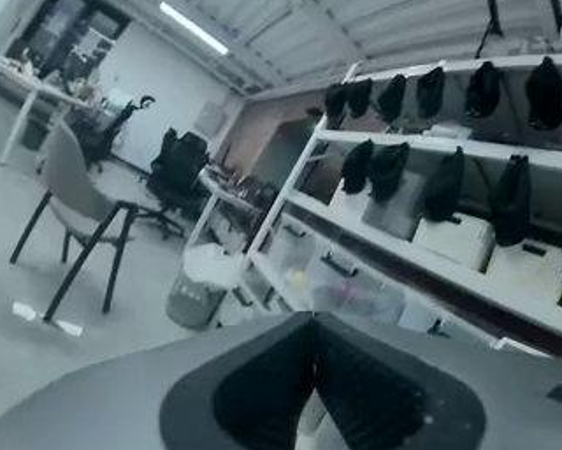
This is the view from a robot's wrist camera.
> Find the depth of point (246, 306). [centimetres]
135.2 cm
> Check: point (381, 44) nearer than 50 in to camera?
no
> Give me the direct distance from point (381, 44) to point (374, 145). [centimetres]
205.6 cm
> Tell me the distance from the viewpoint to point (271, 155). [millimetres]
2867 mm
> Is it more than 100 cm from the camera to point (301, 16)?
yes
